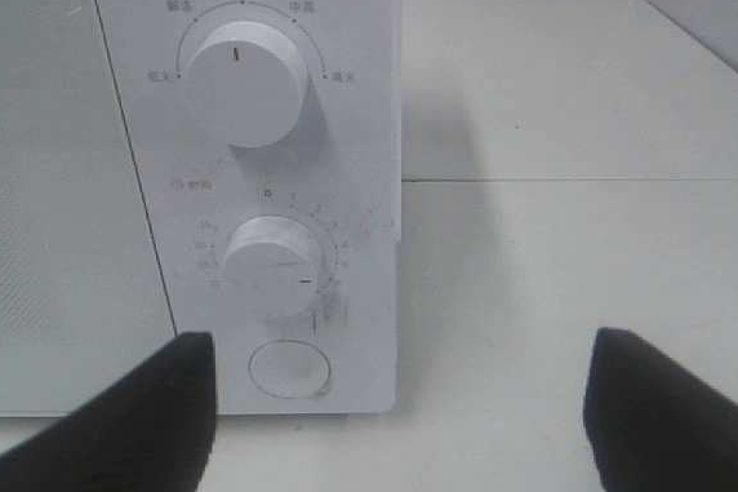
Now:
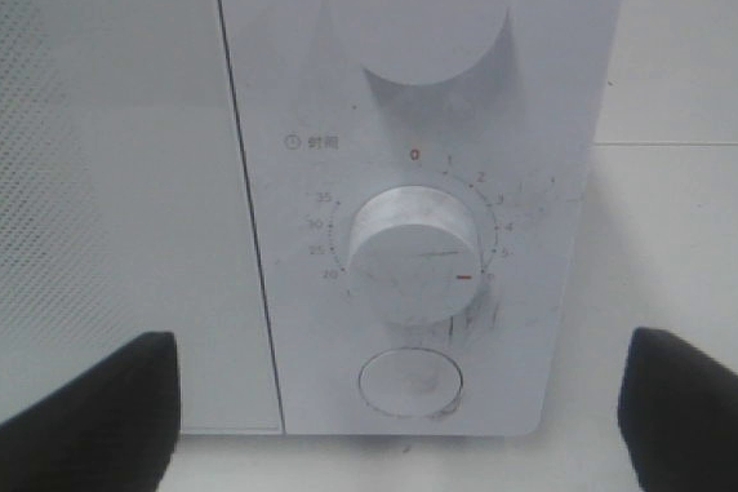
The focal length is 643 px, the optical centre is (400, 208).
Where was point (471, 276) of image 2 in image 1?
[311, 281]
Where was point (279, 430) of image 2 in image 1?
hidden
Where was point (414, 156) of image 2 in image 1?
[268, 195]
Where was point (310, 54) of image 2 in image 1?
[184, 125]
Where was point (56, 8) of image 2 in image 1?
[4, 96]
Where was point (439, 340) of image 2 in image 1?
[306, 334]
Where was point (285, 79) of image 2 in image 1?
[168, 141]
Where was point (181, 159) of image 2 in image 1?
[98, 198]
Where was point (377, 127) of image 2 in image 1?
[238, 174]
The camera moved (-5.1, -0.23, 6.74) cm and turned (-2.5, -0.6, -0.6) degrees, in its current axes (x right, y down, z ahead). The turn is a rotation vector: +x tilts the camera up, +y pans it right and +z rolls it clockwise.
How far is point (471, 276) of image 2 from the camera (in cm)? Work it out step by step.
In image 1: (311, 281)
Lens distortion: small
With the camera's turn undone = (311, 281) rotated by (2.5, 0.6, 0.6) degrees = (318, 252)
Shift in x = 318 − 471 = -153 px
Pixels from centre = 318 − 400 = -82 px
Depth = (focal length × move right − pixels from centre × move ahead) ÷ shift = (643 × (-5.1) − (-82) × 6.74) ÷ (-153) = (-3279.3 − (-552.68)) ÷ (-153) = -2726.62 ÷ (-153) = 17.8 cm
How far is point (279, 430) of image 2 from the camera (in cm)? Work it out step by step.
In image 1: hidden, so can't triangulate
Estimated depth ≈ 24.1 cm
